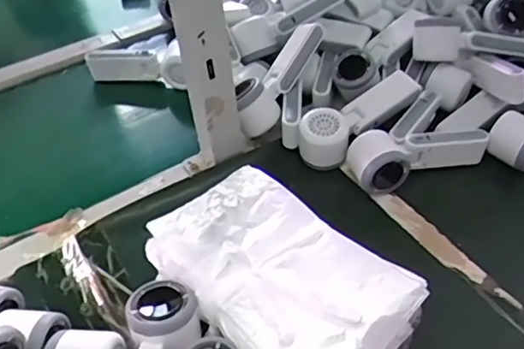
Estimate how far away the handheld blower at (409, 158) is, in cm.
63.7
